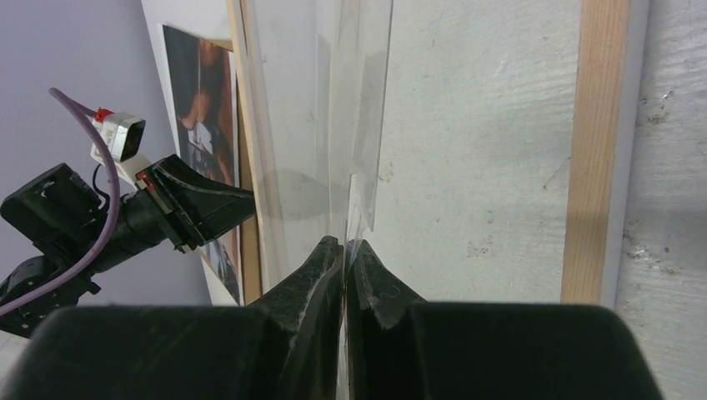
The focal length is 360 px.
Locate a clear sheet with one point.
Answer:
(325, 125)

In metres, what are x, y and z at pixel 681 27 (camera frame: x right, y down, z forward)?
(0.115, -0.060, 0.124)

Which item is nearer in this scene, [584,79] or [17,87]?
[584,79]

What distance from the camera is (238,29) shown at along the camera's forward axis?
0.358 metres

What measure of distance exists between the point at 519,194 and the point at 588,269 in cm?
4.6

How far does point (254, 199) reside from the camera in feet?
1.337

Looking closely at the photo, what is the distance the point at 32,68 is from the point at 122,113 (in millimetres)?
425

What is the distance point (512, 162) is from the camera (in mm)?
183

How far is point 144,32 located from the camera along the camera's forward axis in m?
0.714

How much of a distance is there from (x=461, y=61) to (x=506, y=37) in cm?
2.6

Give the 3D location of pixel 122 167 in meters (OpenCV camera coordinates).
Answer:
(-0.226, -0.032, 0.355)

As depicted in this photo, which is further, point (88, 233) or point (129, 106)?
point (129, 106)

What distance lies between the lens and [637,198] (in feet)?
0.474

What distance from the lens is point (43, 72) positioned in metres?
0.622

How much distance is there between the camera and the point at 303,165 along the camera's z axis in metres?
0.345

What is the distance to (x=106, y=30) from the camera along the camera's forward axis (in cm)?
67.5

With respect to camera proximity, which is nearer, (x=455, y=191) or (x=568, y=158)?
(x=568, y=158)

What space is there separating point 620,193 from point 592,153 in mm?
20
